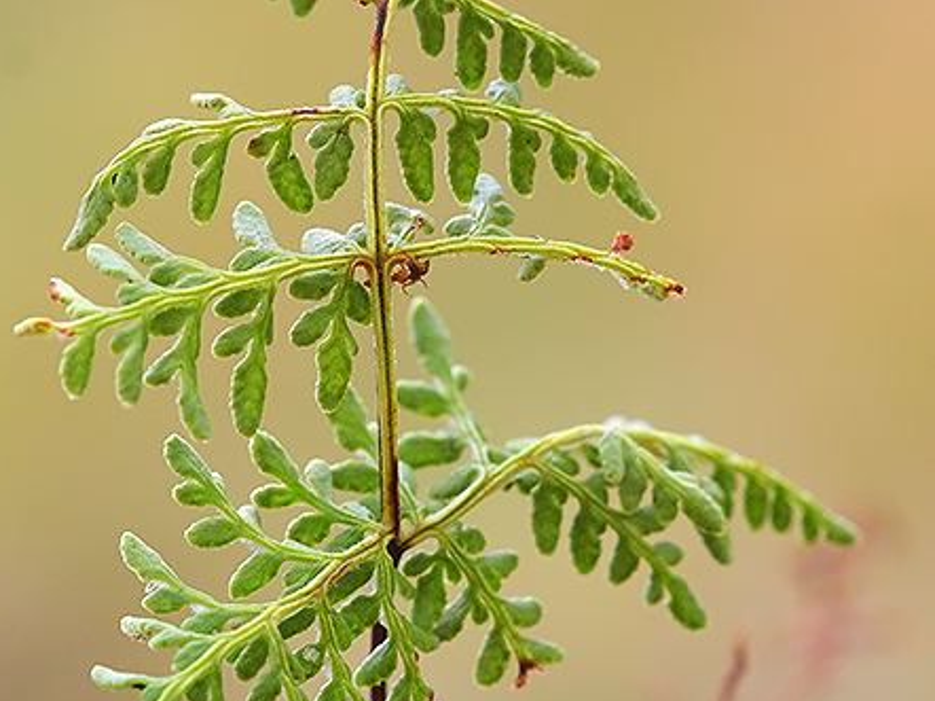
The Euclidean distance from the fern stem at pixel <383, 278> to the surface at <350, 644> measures 23 mm.
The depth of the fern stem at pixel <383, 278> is 137 mm.
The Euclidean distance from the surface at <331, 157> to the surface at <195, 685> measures 34 mm.
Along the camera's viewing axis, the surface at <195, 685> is 132 mm out.
